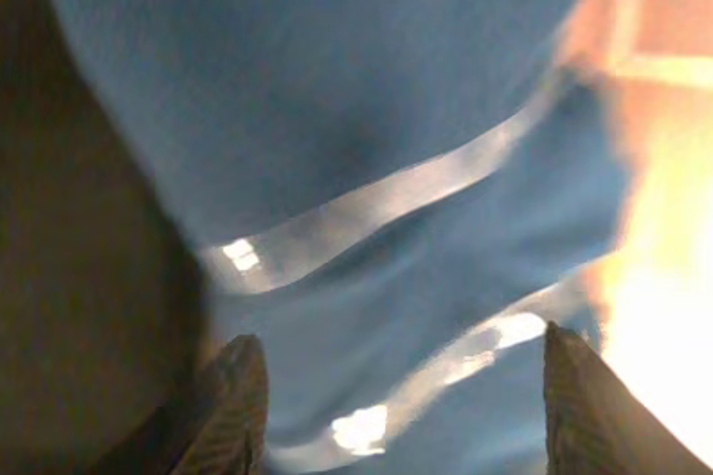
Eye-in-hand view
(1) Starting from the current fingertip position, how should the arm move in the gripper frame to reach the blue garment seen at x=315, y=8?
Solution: Travel 2 centimetres to the left, 4 centimetres up and 9 centimetres forward.
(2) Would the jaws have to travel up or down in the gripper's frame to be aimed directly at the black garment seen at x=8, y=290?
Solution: To aim directly at the black garment seen at x=8, y=290, the end effector must shift, in its own frame, down.
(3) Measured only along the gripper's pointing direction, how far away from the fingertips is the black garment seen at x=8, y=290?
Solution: 5 centimetres forward.
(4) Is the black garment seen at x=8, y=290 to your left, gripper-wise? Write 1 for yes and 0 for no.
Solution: 1
